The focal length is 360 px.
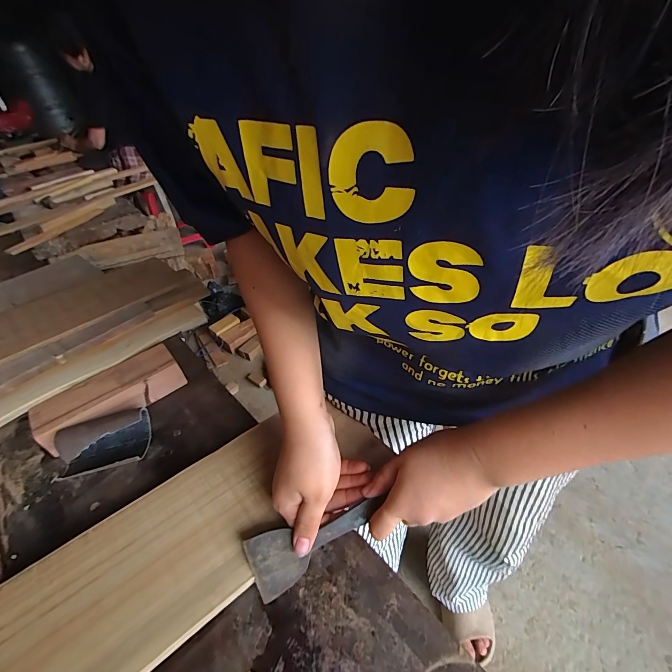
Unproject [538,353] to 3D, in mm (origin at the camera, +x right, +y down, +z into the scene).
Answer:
(129, 11, 227)

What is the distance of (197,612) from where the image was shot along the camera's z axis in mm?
302

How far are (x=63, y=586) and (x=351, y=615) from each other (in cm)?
25.6

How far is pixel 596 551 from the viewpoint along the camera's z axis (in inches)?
38.81

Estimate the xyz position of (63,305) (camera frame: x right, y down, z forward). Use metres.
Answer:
(-0.427, -0.048, 0.559)

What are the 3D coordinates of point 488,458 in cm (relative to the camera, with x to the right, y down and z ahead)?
(12.0, 9.6, 28.0)

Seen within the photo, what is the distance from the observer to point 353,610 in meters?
0.31

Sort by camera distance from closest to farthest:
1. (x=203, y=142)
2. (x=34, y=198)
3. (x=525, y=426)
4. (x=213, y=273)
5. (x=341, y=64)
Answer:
(x=341, y=64)
(x=203, y=142)
(x=525, y=426)
(x=34, y=198)
(x=213, y=273)

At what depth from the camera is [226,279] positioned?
2.25 m

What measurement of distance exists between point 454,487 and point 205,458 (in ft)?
0.91

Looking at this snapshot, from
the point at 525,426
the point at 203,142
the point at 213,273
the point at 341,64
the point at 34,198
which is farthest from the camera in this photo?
the point at 213,273

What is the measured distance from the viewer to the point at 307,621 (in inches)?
12.06

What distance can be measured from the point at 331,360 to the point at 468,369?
0.15 meters

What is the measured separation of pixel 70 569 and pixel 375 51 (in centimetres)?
45.6

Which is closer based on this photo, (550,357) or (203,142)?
(203,142)

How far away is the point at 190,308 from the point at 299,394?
1.229 ft

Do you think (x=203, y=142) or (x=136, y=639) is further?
(x=136, y=639)

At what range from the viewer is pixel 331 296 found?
0.22 m

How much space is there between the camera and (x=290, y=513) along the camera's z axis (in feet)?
1.06

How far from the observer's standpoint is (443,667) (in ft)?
0.91

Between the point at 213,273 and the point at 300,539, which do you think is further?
the point at 213,273

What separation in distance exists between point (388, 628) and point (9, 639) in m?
0.31

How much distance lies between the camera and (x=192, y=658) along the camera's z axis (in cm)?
29.6
